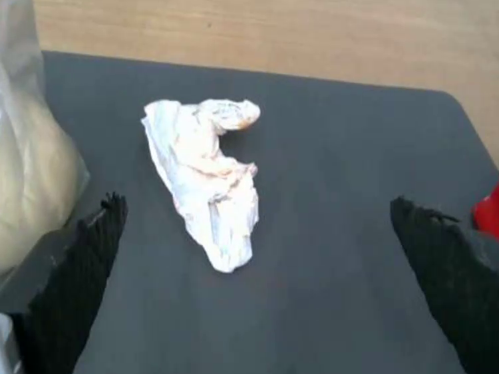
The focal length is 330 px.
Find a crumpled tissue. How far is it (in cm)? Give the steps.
Position in the image: (211, 177)
Edge pixels: (199, 244), (200, 102)
Size in the image = √((200 - 199)² + (244 - 102)²) = 142 px
True size ≈ 8.0 cm
Distance from the camera = focal length · true size / size in the image = 330 · 8.0 / 142 = 18.6 cm
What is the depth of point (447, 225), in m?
0.095
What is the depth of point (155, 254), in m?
0.177
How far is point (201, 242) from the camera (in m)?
0.174
